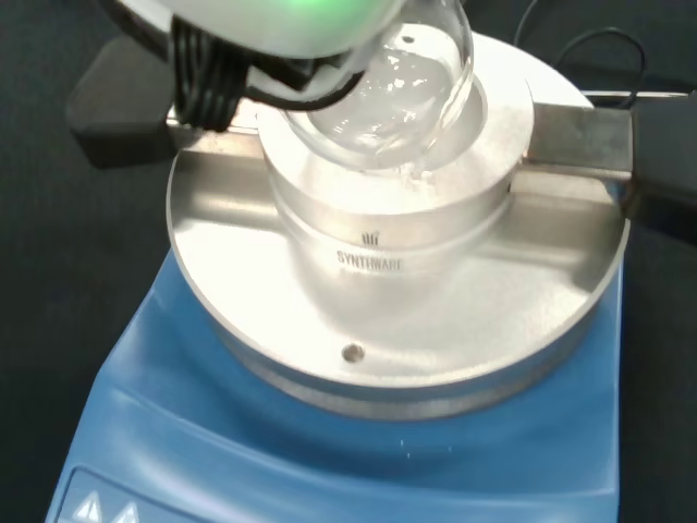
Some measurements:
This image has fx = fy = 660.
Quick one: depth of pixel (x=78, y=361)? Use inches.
10.2
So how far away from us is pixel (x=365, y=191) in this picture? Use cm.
17.3
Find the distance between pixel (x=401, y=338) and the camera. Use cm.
17.7
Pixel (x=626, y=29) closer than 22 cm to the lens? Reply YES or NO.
NO
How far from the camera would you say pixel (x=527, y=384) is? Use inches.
7.7
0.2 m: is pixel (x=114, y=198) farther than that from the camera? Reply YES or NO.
YES
